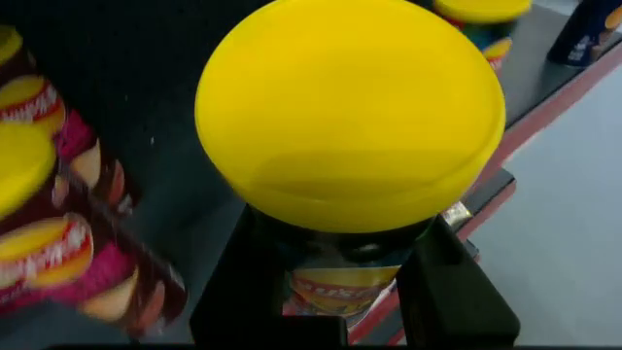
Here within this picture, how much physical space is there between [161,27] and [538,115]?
20.16 inches

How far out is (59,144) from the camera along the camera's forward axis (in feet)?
0.936

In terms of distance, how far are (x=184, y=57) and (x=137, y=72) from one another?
2.37 inches

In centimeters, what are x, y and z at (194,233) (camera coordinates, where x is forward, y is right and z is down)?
(36.0, -13.4, 5.9)

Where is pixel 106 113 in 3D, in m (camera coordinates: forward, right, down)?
(0.390, -0.257, -0.087)

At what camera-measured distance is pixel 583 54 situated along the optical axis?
49.7 centimetres

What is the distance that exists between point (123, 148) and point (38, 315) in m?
0.210

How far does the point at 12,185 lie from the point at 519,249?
1467 millimetres

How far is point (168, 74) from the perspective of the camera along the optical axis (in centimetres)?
40.8

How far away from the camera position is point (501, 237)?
129.4cm

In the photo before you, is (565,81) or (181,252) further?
(565,81)

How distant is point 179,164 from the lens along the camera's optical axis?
1.412 feet

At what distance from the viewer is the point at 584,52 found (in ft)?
1.623

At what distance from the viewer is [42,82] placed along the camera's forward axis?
0.267 metres

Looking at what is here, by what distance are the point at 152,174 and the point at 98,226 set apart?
250mm

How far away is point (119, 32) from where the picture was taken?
35.1 centimetres

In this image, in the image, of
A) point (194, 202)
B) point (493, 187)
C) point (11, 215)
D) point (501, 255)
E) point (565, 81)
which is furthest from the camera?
point (501, 255)

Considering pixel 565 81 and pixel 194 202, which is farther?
pixel 565 81

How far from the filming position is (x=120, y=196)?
358mm

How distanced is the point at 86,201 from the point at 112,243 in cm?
3.5

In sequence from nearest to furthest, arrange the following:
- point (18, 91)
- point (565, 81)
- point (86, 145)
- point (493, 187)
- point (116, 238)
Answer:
point (116, 238), point (18, 91), point (86, 145), point (565, 81), point (493, 187)

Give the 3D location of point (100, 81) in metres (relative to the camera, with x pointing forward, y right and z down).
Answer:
(0.366, -0.249, -0.119)

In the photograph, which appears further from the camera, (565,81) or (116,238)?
(565,81)
